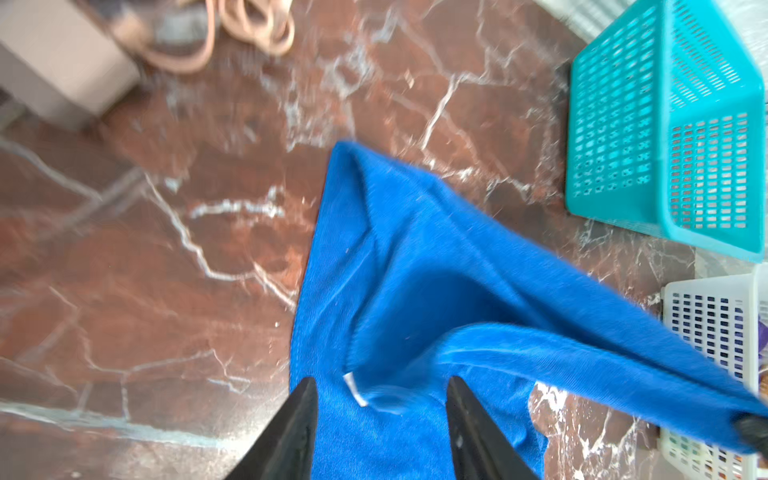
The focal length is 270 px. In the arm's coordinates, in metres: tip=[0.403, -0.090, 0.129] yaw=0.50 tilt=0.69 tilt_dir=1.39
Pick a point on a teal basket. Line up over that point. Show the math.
Teal basket: pixel (665, 174)
Spot straight below the gripper: (305, 321)
Error right in the picture ≈ 0.285 m
Error up in the picture ≈ 0.110 m
Picture right, in the arm's axes = (cos(yaw), sin(yaw)) = (cos(0.50), sin(0.50)) = (0.878, 0.479)
Picture up, in the arm's axes = (-sin(yaw), cos(yaw)) = (-0.479, 0.878)
Move = error right * picture right + error up * picture up = 0.285 * (0.878, 0.479) + 0.110 * (-0.479, 0.878) = (0.198, 0.233) m
Target = tip + move = (0.403, -0.090) + (0.198, 0.233) = (0.601, 0.143) m
Length of the move = sqrt(0.198^2 + 0.233^2) = 0.306 m
Already lined up (within 0.02 m)? 0.306 >= 0.02, so no
